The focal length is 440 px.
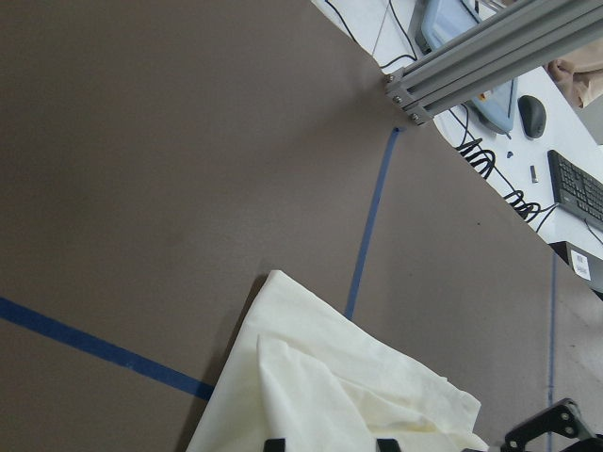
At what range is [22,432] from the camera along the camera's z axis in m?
0.235

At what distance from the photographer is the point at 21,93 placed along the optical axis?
0.273 metres

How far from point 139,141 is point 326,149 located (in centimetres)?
18.6

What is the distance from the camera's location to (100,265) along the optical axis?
0.919 feet

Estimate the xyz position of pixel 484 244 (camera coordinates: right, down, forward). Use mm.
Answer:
(248, 21, 594)

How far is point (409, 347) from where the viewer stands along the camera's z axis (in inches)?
17.78

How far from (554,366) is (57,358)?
0.658 metres

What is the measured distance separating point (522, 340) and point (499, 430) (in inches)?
5.40

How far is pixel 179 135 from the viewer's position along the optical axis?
0.337 m

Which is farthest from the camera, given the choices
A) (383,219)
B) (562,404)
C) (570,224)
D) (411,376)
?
(570,224)

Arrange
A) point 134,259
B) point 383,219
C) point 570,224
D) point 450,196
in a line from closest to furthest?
point 134,259 < point 383,219 < point 450,196 < point 570,224

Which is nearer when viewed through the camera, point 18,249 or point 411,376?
point 18,249

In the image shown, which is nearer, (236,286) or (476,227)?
(236,286)

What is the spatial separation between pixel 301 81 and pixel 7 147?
10.46 inches

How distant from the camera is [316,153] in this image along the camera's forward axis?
1.400 ft

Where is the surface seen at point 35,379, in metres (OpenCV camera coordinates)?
(-0.150, 0.085, 0.245)

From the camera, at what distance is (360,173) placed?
0.462 metres

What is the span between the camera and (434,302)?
494 millimetres

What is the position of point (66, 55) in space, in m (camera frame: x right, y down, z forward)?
(-0.160, -0.118, 0.296)

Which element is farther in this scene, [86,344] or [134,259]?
[134,259]

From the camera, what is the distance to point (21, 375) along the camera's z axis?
241mm

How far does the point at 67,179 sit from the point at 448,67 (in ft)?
1.252

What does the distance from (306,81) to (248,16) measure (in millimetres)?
81
